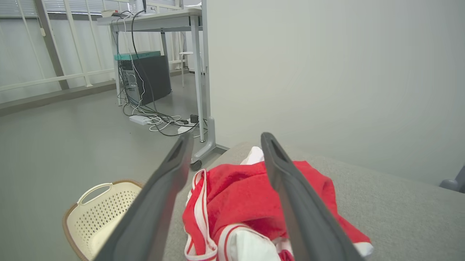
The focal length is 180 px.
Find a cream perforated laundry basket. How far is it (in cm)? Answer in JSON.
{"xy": [98, 214], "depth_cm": 63.6}
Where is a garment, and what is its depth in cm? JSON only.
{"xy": [239, 192], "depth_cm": 22.6}
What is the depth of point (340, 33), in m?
0.548
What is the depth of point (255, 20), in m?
0.670
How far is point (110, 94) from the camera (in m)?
2.304
